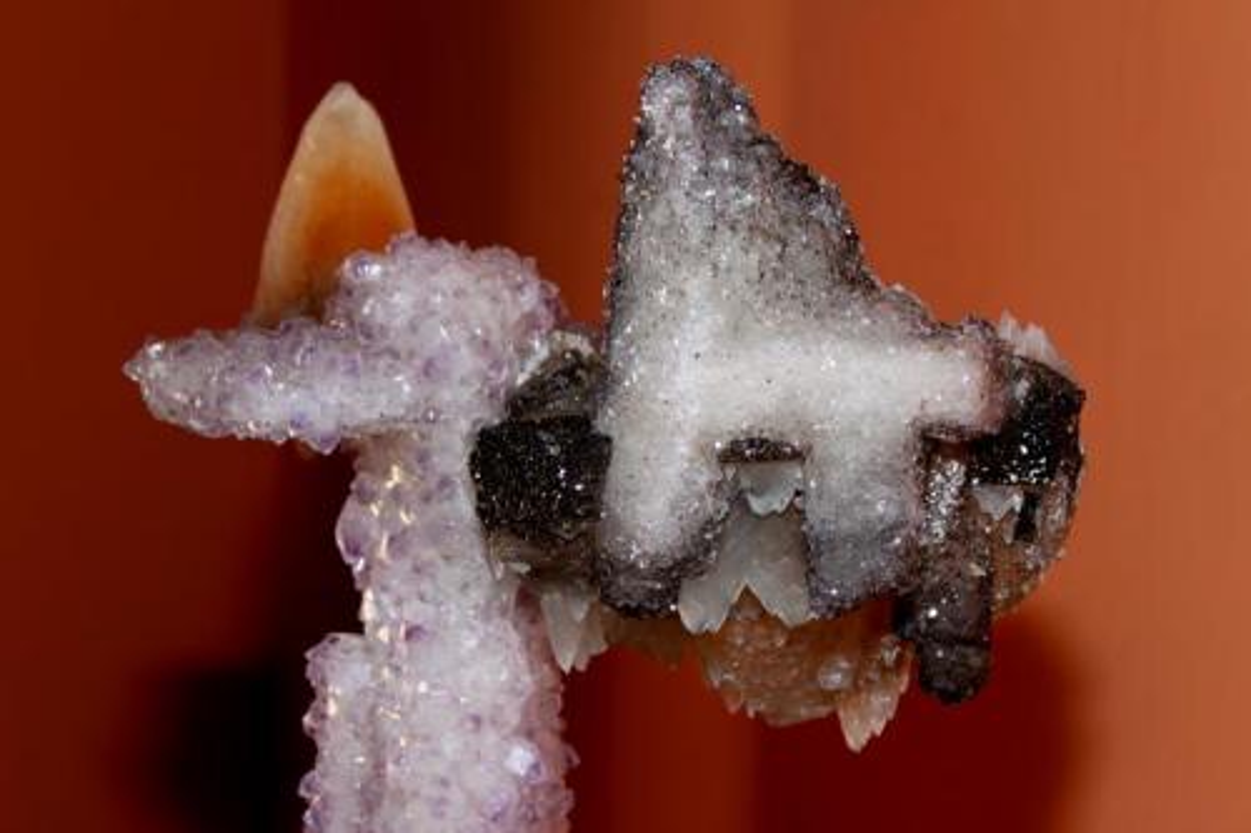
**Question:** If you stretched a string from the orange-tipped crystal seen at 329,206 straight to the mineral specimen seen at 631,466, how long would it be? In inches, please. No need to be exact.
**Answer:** 4

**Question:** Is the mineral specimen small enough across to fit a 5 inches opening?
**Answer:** Yes.

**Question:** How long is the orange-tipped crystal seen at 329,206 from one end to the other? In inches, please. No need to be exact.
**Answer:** 1

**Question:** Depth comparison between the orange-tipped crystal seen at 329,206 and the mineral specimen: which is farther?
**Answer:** orange-tipped crystal

